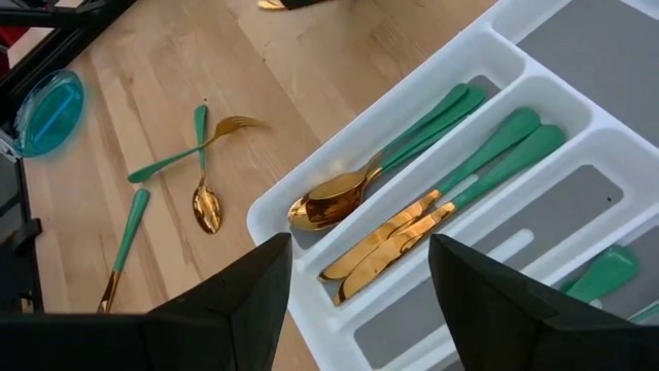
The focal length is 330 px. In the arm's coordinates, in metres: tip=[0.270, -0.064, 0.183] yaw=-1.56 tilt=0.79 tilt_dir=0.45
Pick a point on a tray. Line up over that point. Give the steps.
Tray: at (308, 176)
Where the gripper would land: (433, 279)
Gap right in the picture: about -0.094 m
Gap up in the picture: about 0.087 m
Picture right, in the arm's axes = (cos(yaw), sin(yaw)) = (cos(-1.56), sin(-1.56)) = (0.011, -1.000)
Picture up, in the arm's axes = (-sin(yaw), cos(yaw)) = (1.000, 0.011)
Move = gap right * picture right + gap up * picture up = -0.094 * (0.011, -1.000) + 0.087 * (1.000, 0.011) = (0.086, 0.095) m
Goal = tip + move = (0.270, -0.064) + (0.086, 0.095) = (0.356, 0.031) m
Distance to move = sqrt(0.086^2 + 0.095^2) = 0.128 m
Lined up before the move (within 0.02 m)? 0.128 >= 0.02, so no
